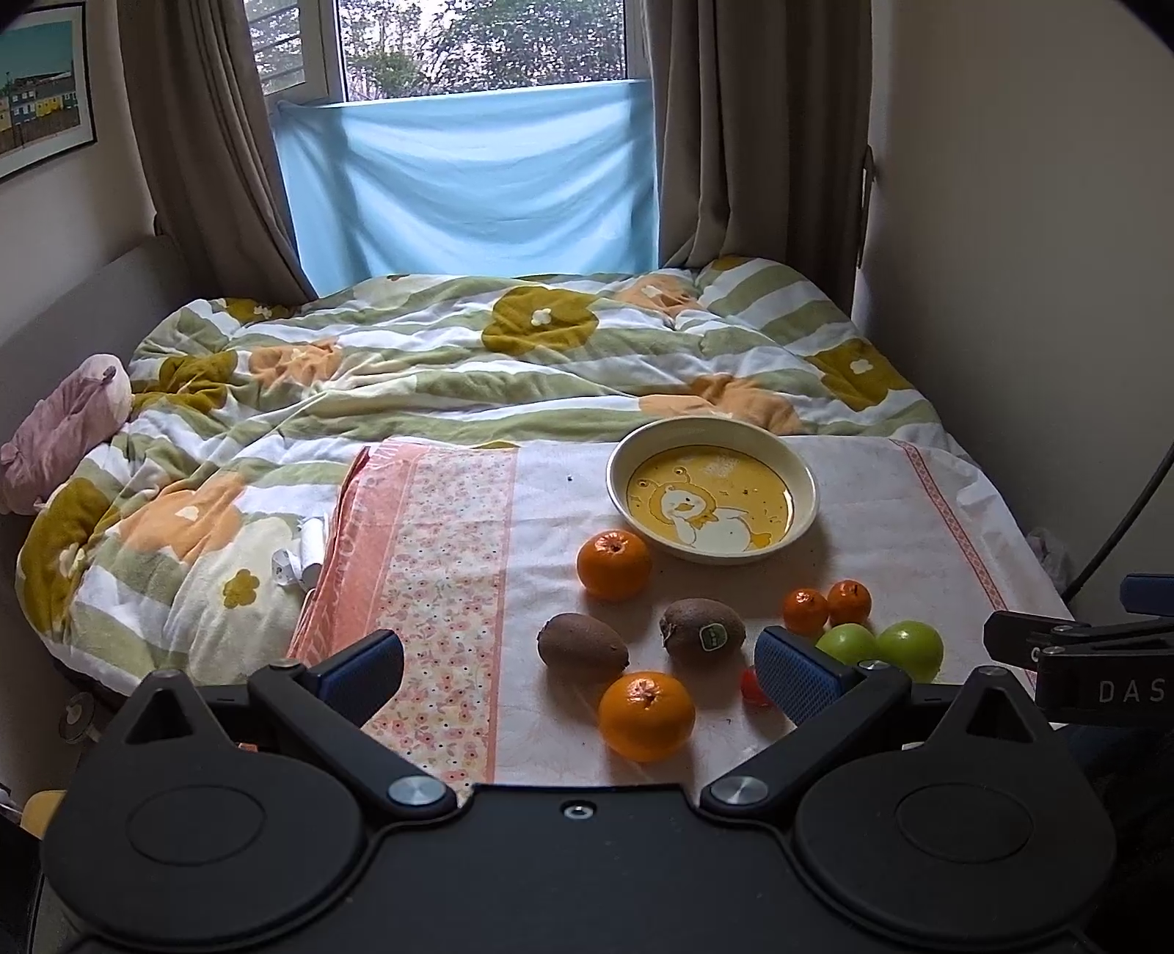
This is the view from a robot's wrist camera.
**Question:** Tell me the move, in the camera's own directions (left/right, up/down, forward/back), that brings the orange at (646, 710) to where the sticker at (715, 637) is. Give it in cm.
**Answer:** right by 5.5 cm; up by 3.4 cm; forward by 5.1 cm

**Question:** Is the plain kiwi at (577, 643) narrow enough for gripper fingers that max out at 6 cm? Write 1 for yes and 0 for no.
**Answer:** 1

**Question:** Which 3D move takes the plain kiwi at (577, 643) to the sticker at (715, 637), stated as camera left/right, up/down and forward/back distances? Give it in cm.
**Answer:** right by 9.8 cm; up by 0.3 cm; back by 0.3 cm

